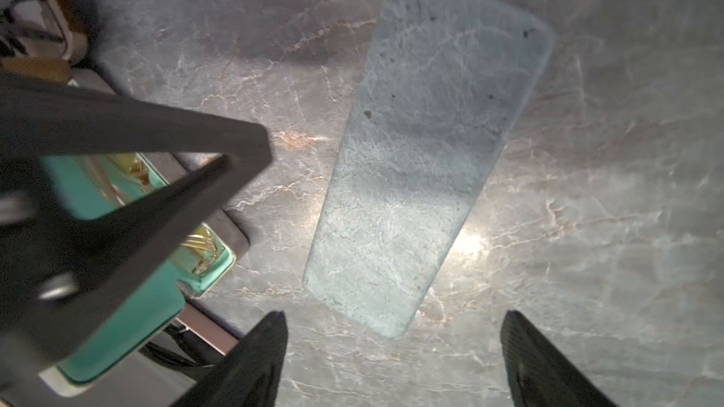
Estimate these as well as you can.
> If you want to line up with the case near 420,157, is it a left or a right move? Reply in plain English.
To reach the case near 420,157, the hand has to go right.
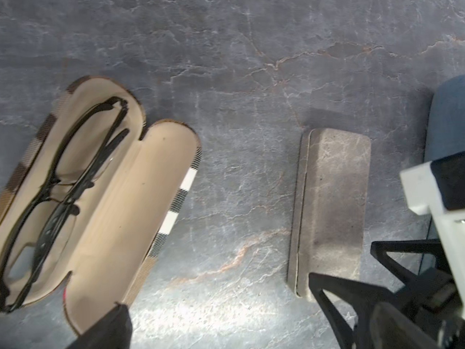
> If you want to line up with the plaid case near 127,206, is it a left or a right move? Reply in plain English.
To reach the plaid case near 127,206, the hand has to go left.
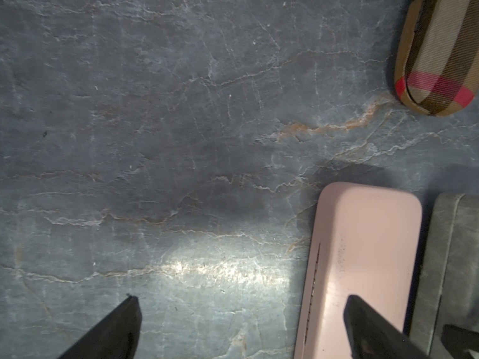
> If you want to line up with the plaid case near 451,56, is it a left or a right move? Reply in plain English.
To reach the plaid case near 451,56, the hand has to go right.
